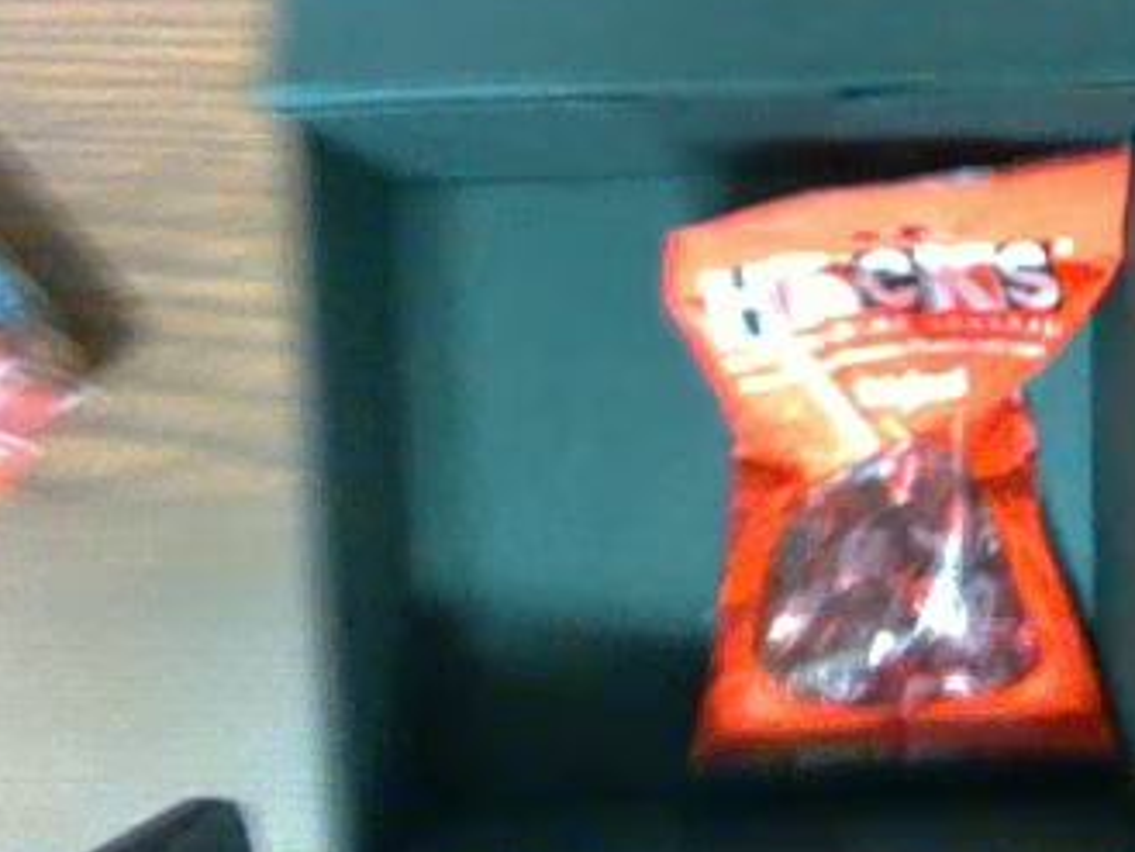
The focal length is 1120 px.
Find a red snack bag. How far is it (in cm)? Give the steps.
Location: (877, 305)
Opposite edges: (895, 183), (910, 748)
Size in pixels = sqrt((910 - 895)^2 + (748 - 183)^2) = 565 px
Physical size: about 14.0 cm
Distance from the camera = focal length * physical size / size in pixels = 1120 * 14.0 / 565 = 27.8 cm
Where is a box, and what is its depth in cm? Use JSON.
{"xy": [633, 36], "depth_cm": 23.3}
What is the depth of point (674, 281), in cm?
26.8
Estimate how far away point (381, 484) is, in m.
0.29
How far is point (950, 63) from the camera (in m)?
0.23
